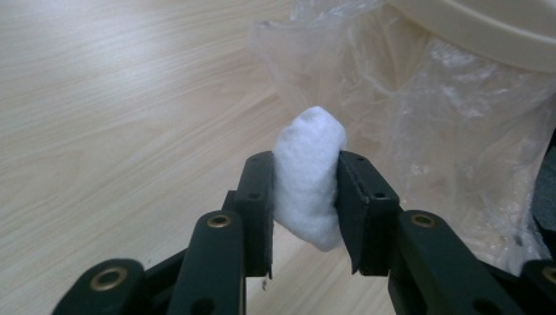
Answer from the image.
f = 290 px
**Question:** Locate a white cotton wad with one point. Not visible? Then just say 'can't see it'.
**Answer:** (308, 175)

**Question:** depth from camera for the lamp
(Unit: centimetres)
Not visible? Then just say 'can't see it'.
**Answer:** can't see it

**Question:** What's the range from the camera to pixel (300, 147) in centimetres?
**Answer:** around 10.4 centimeters

